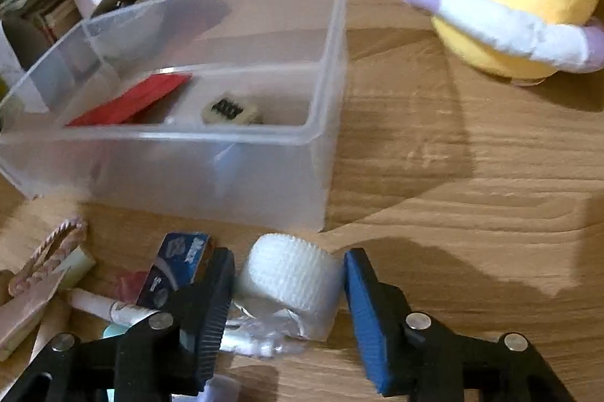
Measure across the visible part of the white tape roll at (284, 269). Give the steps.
True span: about 3.5 cm
Edges: (247, 255), (337, 307)
Span in the image = sqrt((337 - 247)^2 + (307 - 255)^2) = 104 px
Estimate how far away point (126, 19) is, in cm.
25.0
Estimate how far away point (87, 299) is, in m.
0.14
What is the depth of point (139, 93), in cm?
25.8
